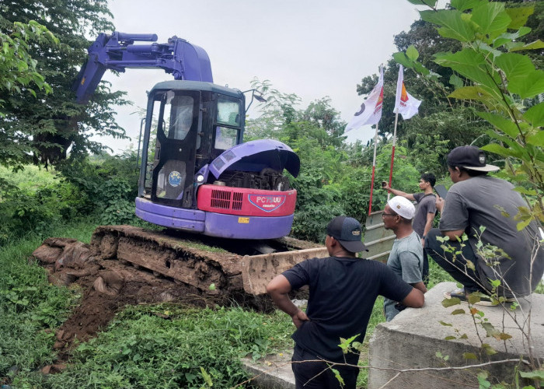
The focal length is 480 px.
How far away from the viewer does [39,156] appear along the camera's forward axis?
11.8m

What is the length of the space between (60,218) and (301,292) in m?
6.59

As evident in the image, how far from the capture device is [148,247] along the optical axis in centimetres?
751

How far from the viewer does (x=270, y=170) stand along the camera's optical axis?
7398 millimetres

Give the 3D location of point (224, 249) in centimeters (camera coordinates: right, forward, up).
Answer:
(-73, 745, -85)

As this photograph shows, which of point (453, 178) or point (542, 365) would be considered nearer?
point (542, 365)

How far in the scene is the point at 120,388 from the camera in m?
4.22

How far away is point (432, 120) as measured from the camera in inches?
603

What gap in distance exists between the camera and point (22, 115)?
37.6 feet

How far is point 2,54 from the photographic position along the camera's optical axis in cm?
545

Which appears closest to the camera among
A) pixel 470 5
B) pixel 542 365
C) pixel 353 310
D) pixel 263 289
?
pixel 470 5

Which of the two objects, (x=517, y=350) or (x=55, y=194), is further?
(x=55, y=194)

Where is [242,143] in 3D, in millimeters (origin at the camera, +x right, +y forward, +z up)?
(-466, 7457, 793)

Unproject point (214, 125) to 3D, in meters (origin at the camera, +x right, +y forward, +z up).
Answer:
(-0.88, 7.26, 1.04)

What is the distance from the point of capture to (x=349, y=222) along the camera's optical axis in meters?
2.88

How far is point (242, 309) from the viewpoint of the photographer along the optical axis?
5.66m

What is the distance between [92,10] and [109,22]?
537 mm

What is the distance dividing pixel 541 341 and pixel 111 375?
347 centimetres

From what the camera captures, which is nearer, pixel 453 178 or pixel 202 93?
pixel 453 178

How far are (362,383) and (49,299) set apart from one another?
4.79m

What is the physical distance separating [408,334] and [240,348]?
7.46 feet

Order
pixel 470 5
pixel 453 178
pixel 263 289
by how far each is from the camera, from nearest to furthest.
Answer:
pixel 470 5 → pixel 453 178 → pixel 263 289

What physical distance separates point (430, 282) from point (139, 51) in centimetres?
688
